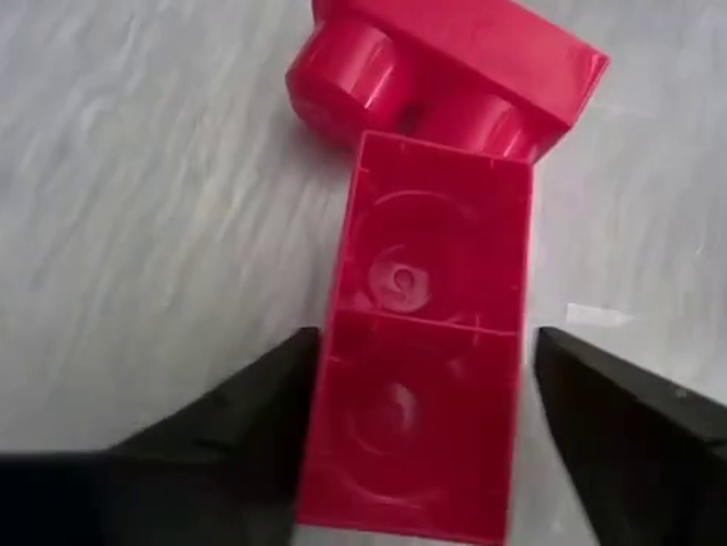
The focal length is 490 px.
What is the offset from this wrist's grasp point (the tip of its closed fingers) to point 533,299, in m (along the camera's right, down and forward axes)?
(0.028, -0.012, 0.013)

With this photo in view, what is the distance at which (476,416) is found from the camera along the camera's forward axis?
7.8 cm

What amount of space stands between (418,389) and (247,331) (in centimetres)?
5.1

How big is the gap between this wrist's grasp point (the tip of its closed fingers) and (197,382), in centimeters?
5.2

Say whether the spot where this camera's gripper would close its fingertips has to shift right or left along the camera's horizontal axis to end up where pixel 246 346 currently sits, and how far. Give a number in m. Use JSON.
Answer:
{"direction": "left", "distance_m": 0.042}

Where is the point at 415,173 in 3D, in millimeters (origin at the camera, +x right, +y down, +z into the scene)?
(10, -18, 89)

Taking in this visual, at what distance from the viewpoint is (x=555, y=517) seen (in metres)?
0.109

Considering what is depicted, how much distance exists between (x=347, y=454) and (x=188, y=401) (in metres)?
0.050

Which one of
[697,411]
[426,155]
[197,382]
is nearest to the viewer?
[697,411]

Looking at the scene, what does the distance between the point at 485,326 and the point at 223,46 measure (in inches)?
4.15

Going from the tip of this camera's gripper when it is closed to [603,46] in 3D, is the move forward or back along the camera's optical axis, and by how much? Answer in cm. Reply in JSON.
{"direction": "forward", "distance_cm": 3.6}

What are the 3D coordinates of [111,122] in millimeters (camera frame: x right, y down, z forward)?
(-64, -38, 126)

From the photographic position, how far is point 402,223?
0.088 metres

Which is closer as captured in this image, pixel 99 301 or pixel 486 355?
pixel 486 355

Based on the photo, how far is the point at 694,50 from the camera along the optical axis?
0.146 m

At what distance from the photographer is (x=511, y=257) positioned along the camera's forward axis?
8.5 cm

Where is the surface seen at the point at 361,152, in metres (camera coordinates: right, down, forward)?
(0.000, -0.021, 0.088)

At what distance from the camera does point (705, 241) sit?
130 millimetres

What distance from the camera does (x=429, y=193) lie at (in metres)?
0.089

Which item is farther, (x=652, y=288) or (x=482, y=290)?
(x=652, y=288)

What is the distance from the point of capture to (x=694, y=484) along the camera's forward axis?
59 mm

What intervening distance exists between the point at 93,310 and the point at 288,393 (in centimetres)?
6.1

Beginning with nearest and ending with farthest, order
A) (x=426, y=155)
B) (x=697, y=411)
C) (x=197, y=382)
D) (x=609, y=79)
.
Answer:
(x=697, y=411) → (x=426, y=155) → (x=197, y=382) → (x=609, y=79)

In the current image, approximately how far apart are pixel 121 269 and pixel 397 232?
0.227 feet

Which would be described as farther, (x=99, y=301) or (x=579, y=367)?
(x=99, y=301)

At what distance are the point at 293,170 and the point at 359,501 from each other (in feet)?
0.268

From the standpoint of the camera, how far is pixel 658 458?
2.59 inches
